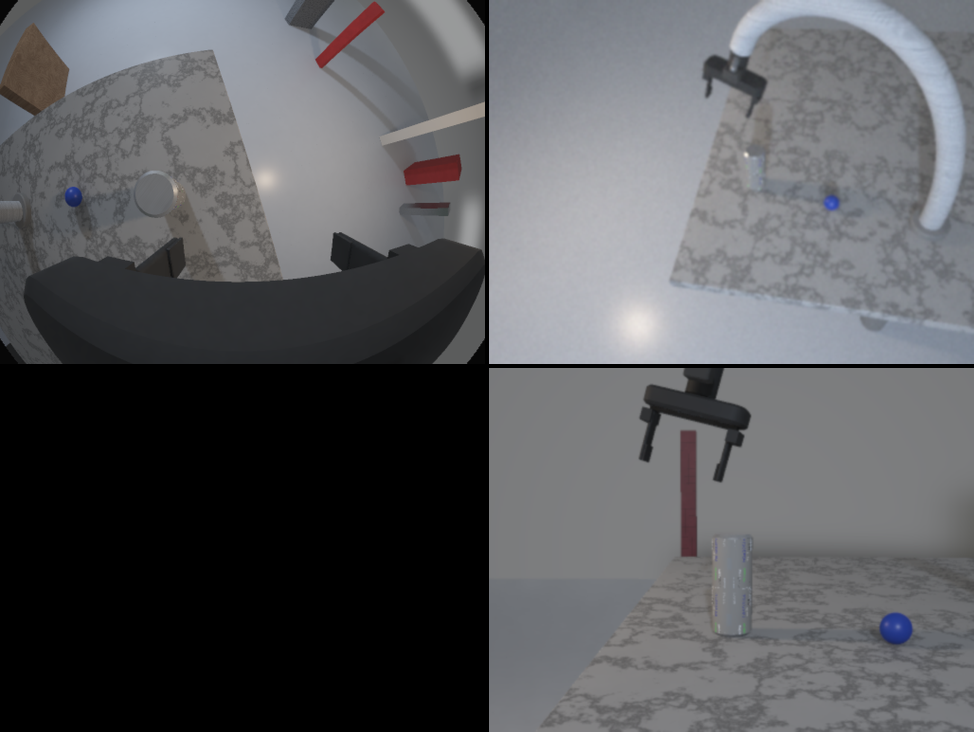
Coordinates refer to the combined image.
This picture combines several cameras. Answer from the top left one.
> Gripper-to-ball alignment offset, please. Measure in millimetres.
Shift it 325 millimeters to the left and 21 millimeters up.
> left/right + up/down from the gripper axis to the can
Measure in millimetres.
104 millimeters to the left and 35 millimeters up.
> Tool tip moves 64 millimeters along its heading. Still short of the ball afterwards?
yes
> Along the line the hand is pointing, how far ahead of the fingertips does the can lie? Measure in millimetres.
Looks like 63 millimeters.
